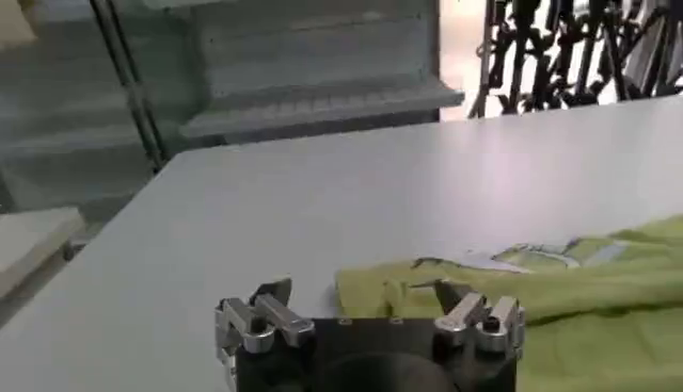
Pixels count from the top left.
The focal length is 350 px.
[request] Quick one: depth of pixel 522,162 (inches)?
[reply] 19.8
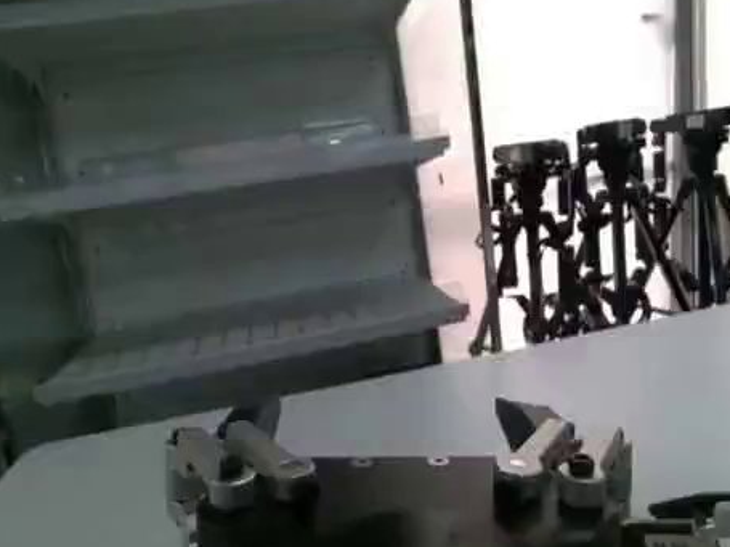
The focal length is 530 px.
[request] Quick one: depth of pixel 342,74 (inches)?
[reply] 56.0
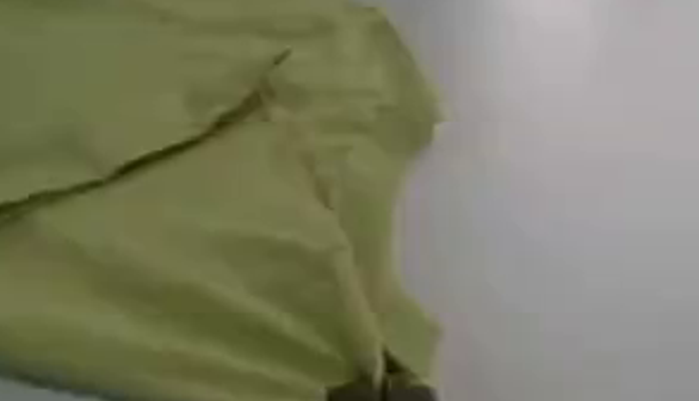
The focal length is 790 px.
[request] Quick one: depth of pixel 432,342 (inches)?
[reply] 9.8
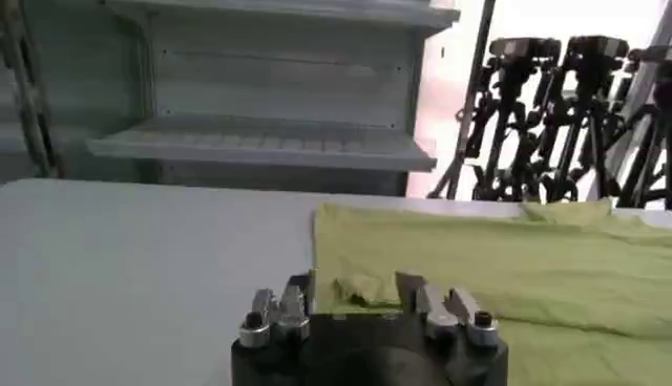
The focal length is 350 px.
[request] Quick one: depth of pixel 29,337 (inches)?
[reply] 8.9
